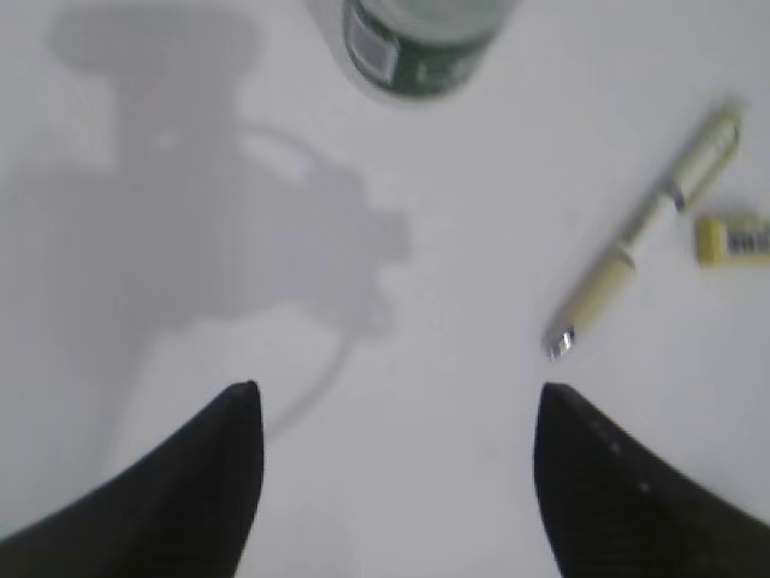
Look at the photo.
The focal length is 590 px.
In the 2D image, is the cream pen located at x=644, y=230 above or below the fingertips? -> Above.
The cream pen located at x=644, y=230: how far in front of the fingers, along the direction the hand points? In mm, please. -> 144 mm.
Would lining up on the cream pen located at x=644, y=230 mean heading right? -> Yes.
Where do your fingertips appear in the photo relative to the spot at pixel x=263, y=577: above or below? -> Above.
